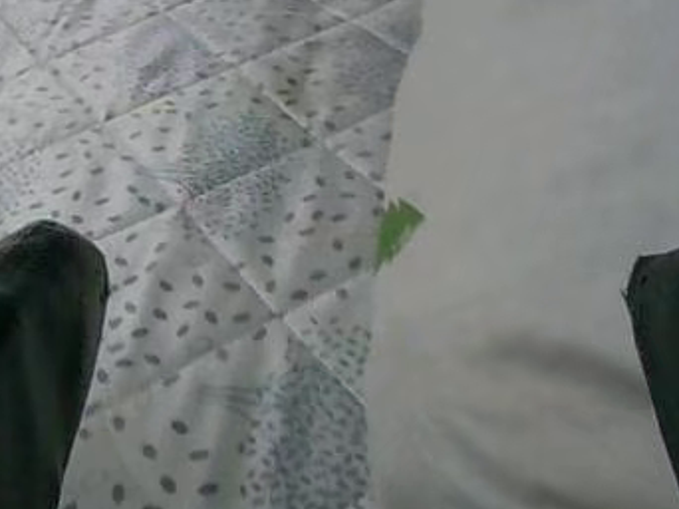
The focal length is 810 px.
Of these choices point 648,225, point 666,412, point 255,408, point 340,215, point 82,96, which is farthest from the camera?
point 82,96

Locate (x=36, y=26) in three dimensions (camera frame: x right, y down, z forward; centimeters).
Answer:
(-23.3, -17.5, 60.1)

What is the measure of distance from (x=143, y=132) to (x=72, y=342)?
16.88 inches

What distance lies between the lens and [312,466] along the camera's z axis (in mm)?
334

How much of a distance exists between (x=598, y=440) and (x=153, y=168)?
1.066ft

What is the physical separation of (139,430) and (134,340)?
50mm

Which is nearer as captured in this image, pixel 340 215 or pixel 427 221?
pixel 427 221

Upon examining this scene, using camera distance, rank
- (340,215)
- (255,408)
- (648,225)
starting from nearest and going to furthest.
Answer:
(648,225)
(255,408)
(340,215)

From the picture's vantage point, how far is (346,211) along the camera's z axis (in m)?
0.438

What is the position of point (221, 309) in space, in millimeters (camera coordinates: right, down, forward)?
(-59, 27, 395)

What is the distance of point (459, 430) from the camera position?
0.247m

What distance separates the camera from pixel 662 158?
0.241 metres

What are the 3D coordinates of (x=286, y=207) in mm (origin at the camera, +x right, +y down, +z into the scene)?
(-29, -25, 443)

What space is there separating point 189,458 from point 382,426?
10.3 centimetres

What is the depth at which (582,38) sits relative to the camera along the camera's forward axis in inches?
11.35

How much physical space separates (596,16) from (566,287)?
4.41 inches

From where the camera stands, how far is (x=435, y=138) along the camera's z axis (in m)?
0.320

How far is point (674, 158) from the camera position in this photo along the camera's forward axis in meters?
0.239

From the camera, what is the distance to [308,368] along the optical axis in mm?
368

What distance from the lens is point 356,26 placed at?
22.27 inches

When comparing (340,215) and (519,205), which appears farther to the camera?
(340,215)
